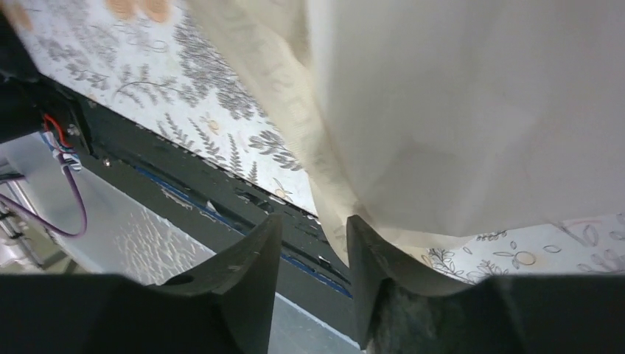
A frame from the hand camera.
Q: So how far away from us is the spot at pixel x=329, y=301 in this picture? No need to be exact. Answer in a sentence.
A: That's 275 mm.
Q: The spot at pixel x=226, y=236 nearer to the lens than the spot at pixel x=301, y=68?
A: no
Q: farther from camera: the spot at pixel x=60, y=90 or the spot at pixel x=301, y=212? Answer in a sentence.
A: It would be the spot at pixel x=60, y=90.
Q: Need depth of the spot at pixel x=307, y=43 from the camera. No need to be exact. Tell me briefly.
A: 148 mm.
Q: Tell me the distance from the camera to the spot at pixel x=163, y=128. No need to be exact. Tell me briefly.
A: Depth: 283 mm.
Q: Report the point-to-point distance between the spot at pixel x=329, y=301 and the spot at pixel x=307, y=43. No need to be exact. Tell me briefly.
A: 211 mm or so.
